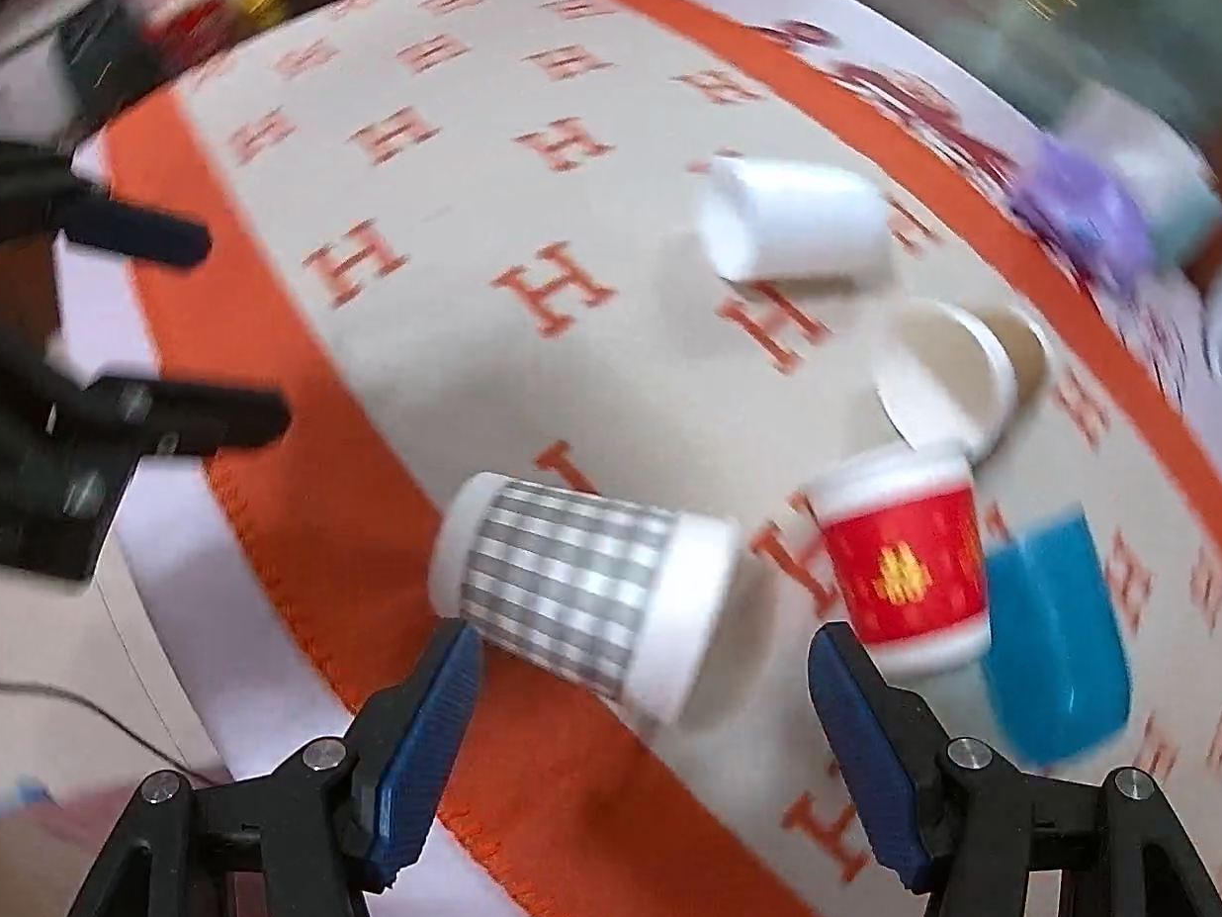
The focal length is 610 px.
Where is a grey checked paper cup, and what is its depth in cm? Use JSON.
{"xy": [609, 593], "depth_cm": 17.5}
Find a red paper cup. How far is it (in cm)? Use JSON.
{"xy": [895, 512], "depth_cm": 20.5}
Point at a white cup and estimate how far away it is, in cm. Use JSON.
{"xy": [774, 218], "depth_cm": 27.2}
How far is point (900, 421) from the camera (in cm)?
29.2
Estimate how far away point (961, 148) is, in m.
0.438
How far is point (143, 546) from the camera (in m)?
0.213
